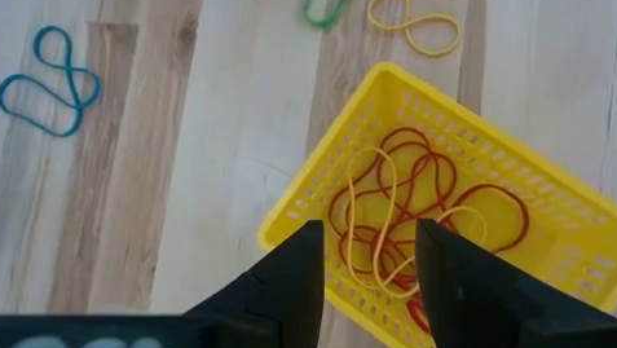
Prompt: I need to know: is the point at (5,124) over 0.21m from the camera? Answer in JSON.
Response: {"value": true}

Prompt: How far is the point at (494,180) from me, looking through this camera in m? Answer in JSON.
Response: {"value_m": 0.234}

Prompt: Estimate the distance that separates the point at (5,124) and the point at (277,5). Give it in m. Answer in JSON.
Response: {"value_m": 0.213}

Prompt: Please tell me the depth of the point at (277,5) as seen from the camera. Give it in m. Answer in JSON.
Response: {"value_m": 0.282}

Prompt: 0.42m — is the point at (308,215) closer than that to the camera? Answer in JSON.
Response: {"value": true}

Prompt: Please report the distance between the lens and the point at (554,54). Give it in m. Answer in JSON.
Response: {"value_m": 0.246}

